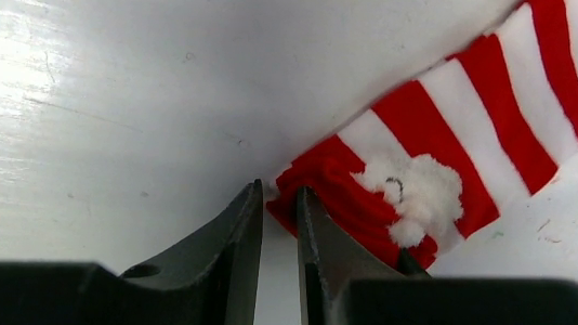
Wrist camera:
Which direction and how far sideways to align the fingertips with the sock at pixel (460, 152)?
right 72 mm
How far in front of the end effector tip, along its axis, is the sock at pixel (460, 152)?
25 mm
